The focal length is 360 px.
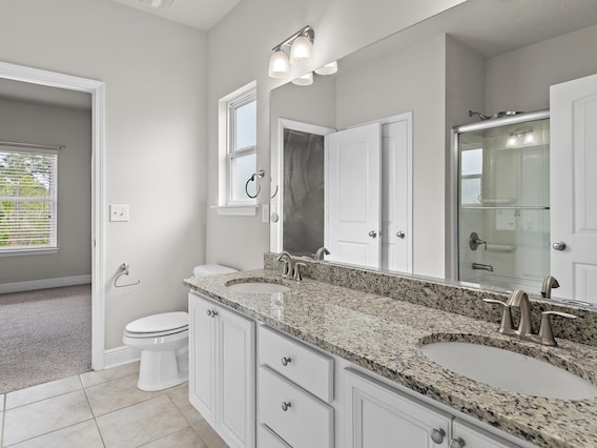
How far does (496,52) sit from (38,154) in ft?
19.2

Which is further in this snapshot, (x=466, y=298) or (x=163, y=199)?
(x=163, y=199)

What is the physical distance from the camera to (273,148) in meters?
2.26

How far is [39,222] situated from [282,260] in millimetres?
4831

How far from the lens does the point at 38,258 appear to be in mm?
5184

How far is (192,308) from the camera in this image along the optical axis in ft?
6.10

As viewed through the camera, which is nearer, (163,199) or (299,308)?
(299,308)

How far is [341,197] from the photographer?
5.70ft

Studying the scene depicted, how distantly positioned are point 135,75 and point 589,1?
2713 mm

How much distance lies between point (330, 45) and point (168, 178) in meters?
1.70

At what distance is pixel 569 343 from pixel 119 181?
274cm

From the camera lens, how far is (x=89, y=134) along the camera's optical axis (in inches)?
219

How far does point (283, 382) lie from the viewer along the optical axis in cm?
122

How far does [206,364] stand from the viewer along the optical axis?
173cm

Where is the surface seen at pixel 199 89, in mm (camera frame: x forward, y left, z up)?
(3054, 840, 1132)

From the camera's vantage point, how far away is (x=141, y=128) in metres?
2.76

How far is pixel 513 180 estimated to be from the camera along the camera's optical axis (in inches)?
44.0

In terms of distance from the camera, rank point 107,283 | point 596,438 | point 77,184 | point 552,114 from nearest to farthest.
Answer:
point 596,438 < point 552,114 < point 107,283 < point 77,184

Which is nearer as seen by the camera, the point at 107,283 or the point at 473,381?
the point at 473,381

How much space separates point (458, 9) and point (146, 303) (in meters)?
2.73

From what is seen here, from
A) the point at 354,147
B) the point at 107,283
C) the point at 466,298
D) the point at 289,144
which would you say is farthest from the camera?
the point at 107,283

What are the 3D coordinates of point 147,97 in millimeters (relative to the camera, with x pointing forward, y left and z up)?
(2790, 1166, 979)

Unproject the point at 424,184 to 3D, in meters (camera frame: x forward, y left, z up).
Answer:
(1.37, -0.48, 0.15)
